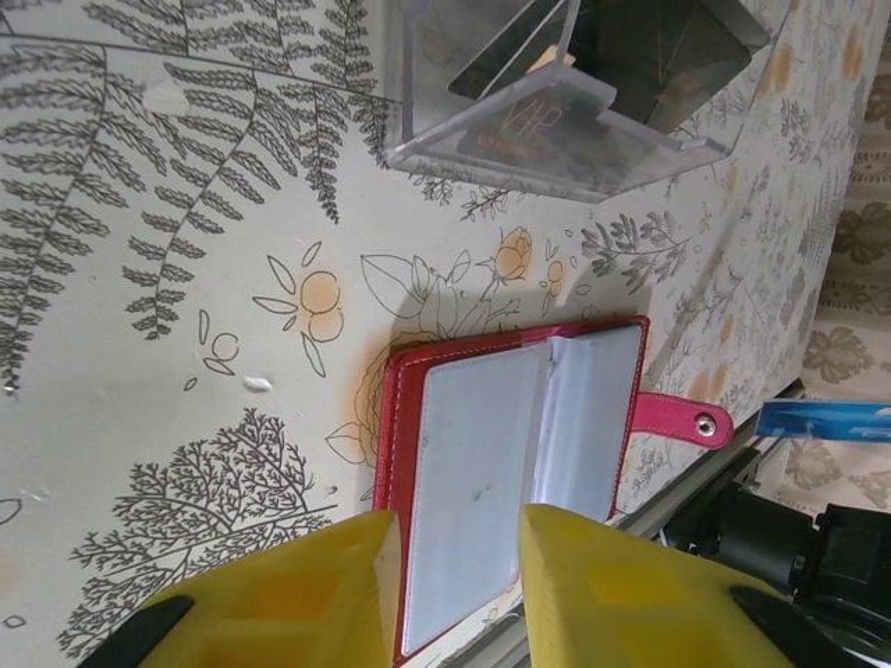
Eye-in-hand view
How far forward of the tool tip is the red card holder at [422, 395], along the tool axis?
~5.6 centimetres
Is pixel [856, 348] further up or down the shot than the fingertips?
up
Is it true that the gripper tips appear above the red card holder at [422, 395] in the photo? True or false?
false
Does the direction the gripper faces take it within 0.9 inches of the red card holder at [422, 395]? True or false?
true
